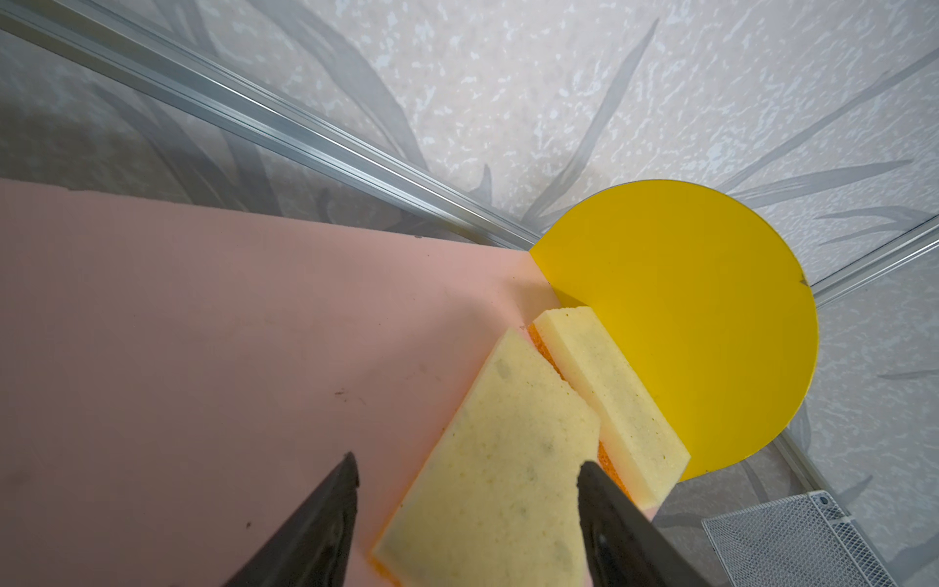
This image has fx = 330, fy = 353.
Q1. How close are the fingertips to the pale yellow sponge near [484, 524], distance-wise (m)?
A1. around 0.026m

